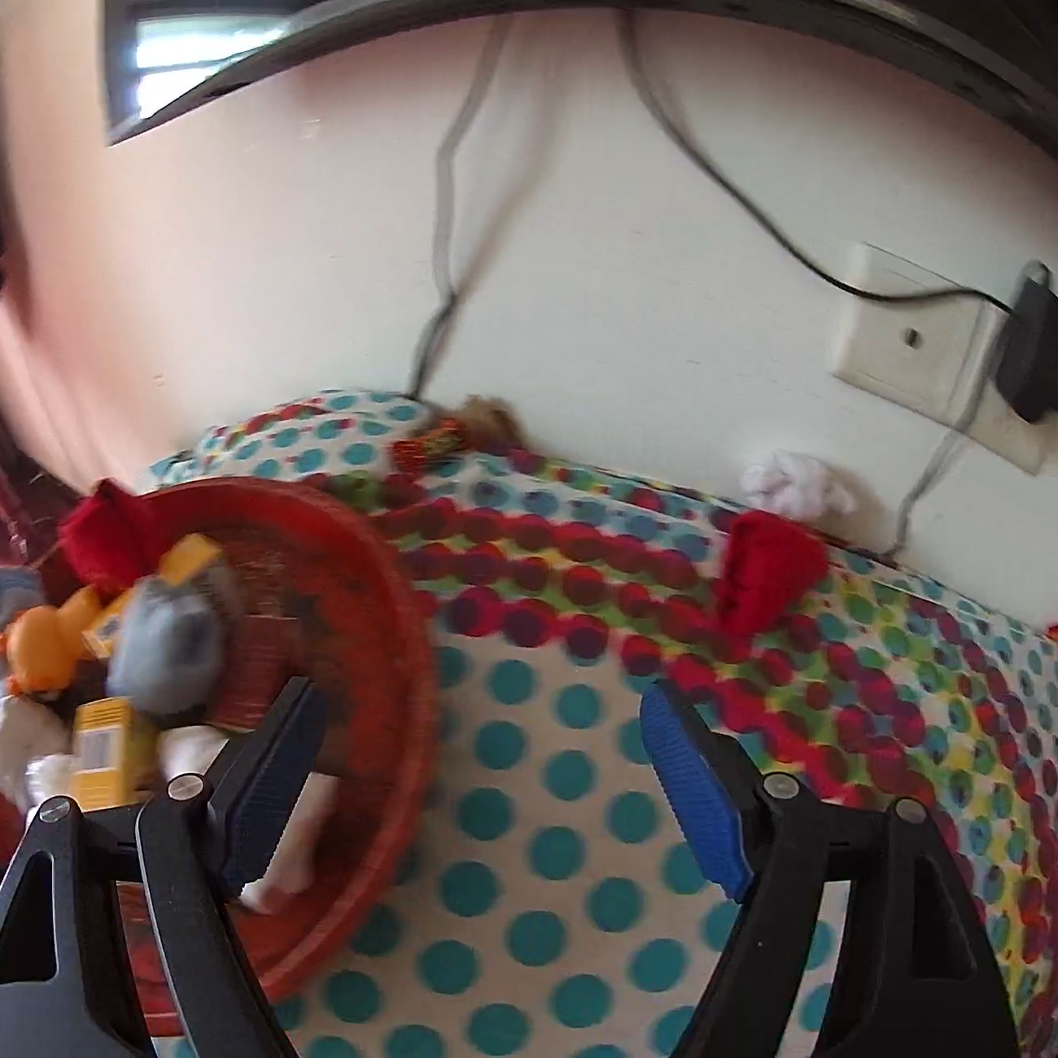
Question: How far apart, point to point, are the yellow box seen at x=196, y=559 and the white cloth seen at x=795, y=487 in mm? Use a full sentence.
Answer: Measured point to point, the yellow box seen at x=196, y=559 and the white cloth seen at x=795, y=487 are 340 mm apart.

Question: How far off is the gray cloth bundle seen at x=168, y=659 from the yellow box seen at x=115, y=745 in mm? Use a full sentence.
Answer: The estimated distance from the gray cloth bundle seen at x=168, y=659 to the yellow box seen at x=115, y=745 is 47 mm.

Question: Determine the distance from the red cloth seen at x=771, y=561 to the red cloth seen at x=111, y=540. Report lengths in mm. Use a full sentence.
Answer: The 3D distance between the red cloth seen at x=771, y=561 and the red cloth seen at x=111, y=540 comes to 333 mm.

